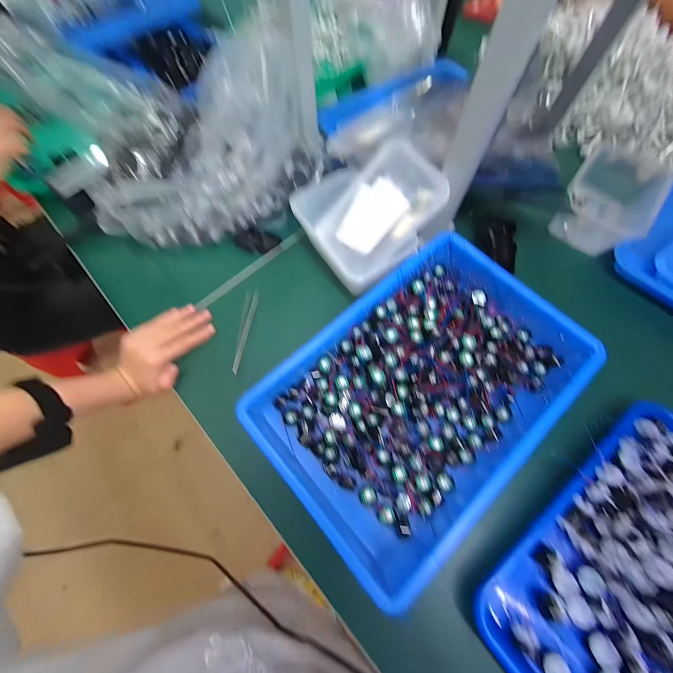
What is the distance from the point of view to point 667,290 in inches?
15.84

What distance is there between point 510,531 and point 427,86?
751mm

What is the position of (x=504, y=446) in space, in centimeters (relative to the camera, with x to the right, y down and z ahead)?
(19.2, 12.6, 32.7)

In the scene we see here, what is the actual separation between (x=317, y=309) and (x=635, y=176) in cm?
60.3

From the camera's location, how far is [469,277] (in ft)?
1.30

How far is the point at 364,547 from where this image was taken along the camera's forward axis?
0.31m

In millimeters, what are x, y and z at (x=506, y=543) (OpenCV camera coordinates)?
(184, 223, 308)

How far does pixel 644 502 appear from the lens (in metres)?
0.30

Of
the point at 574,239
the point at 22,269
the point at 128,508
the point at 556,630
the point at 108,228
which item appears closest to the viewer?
the point at 556,630

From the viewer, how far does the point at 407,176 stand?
0.37m

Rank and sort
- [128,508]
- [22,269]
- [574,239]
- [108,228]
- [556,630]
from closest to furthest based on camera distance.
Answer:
[556,630]
[108,228]
[574,239]
[22,269]
[128,508]

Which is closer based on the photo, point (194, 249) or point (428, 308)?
point (428, 308)

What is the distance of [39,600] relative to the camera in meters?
0.85

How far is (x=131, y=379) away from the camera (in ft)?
1.27

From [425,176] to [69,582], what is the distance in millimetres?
1456

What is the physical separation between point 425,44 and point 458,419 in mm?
708

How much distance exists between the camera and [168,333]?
15.82 inches

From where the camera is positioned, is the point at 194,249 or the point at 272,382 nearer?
the point at 272,382

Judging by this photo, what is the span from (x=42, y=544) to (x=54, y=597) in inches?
6.26

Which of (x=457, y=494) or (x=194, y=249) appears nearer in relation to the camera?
(x=457, y=494)

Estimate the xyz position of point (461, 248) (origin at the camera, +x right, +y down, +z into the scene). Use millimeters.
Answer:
(171, -121, 391)

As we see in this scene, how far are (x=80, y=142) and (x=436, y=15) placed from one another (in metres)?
0.72

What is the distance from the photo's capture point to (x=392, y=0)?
52.4 cm
